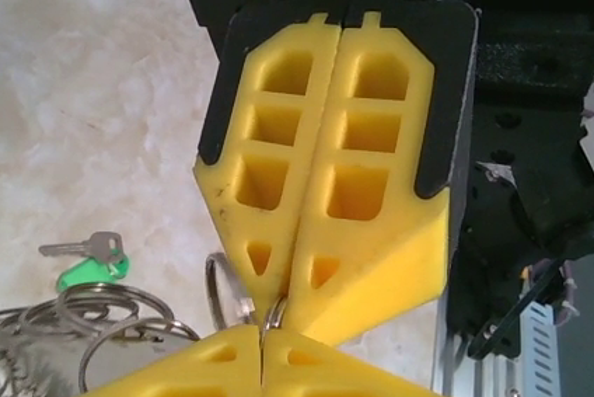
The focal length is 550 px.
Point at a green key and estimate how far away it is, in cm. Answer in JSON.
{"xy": [90, 270], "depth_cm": 35.9}
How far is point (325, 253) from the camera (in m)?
0.098
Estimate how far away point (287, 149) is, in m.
0.107
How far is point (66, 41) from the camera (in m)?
0.454
